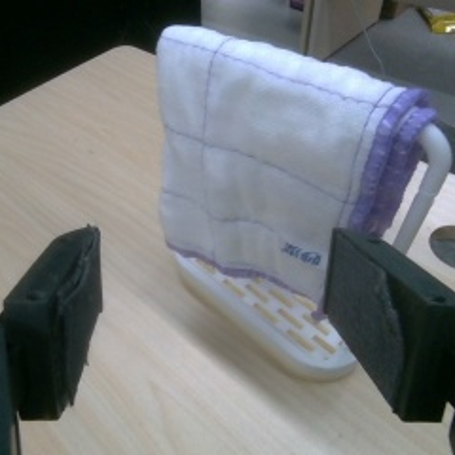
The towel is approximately 12.5 centimetres in width.
